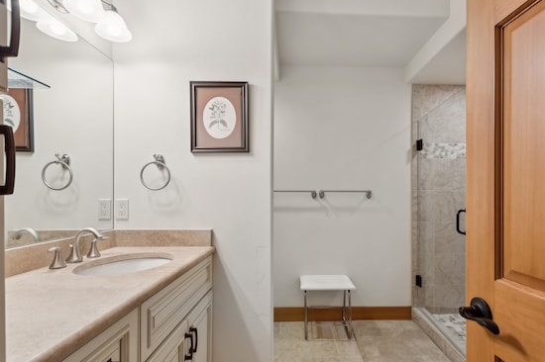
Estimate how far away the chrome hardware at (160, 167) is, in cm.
170.8
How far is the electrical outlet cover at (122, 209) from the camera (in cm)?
170.7
